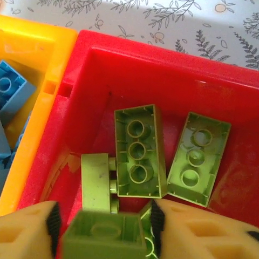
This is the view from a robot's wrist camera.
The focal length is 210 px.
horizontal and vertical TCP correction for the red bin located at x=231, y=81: 0.06 meters to the right; 0.05 meters up.
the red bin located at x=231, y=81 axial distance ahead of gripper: 0.03 meters.
